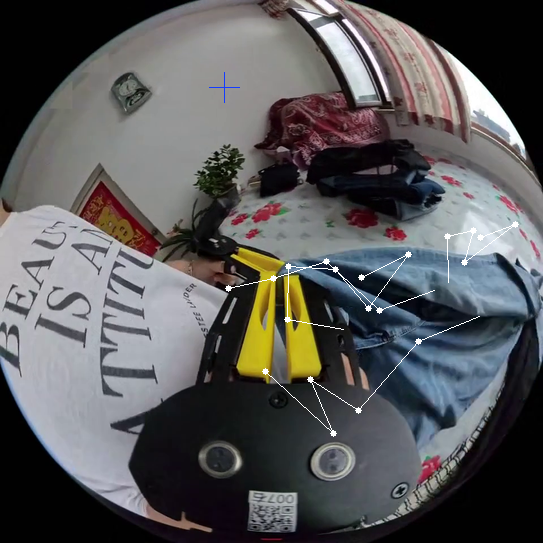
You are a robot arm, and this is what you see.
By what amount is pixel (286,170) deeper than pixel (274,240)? 25.0 cm.
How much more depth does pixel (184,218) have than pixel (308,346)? 112.8 cm.
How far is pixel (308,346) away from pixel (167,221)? 149.8 cm.
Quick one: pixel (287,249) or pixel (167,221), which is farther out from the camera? Pixel (167,221).
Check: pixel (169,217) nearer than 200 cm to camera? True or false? True.
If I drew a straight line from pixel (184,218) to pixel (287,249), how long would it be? 109.8 cm.
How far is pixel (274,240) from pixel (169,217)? 106.5 cm.
